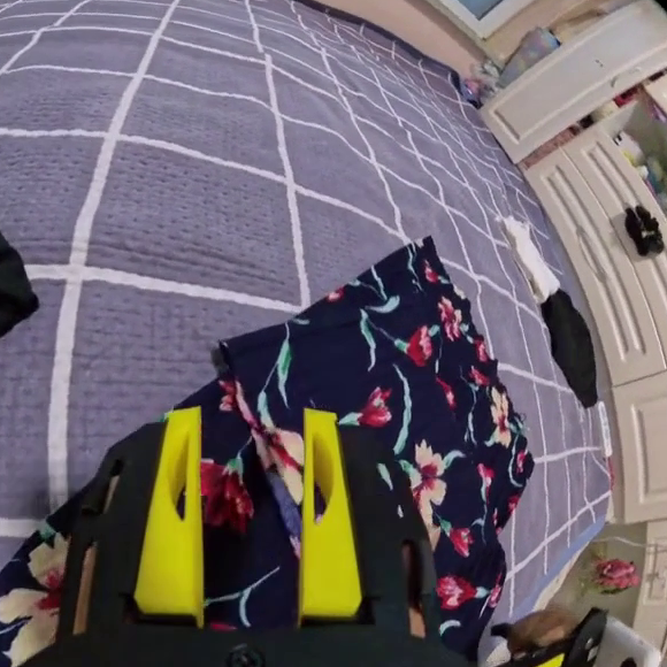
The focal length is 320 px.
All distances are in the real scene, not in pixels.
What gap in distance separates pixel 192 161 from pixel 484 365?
453mm

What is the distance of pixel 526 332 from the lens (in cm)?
66.4

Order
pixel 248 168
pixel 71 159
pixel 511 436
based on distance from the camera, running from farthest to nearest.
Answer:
pixel 511 436 → pixel 248 168 → pixel 71 159

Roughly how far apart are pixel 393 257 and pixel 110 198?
310 mm

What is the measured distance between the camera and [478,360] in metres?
0.462

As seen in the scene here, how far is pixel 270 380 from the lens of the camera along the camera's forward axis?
21.6 cm

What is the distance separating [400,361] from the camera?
30.8 centimetres

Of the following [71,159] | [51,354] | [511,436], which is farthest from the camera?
[511,436]

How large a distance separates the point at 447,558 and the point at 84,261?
1.318 feet

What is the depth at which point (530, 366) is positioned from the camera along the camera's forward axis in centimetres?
62.4

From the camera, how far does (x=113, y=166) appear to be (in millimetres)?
223

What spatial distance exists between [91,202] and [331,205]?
258mm

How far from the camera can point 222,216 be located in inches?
10.71

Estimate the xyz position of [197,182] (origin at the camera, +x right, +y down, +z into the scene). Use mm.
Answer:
(-115, -146, 271)

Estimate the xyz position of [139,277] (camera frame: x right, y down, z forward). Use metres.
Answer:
(-0.133, -0.046, 0.202)

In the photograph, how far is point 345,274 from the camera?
0.341 m

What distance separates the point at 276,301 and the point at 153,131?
22.0 centimetres

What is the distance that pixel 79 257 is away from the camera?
0.179 meters

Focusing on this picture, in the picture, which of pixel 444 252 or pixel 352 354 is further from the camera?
pixel 444 252

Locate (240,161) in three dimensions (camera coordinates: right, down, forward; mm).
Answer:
(-86, -187, 318)

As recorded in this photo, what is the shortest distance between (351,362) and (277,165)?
245mm

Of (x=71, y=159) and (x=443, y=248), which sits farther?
(x=443, y=248)

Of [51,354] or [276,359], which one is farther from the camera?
[276,359]
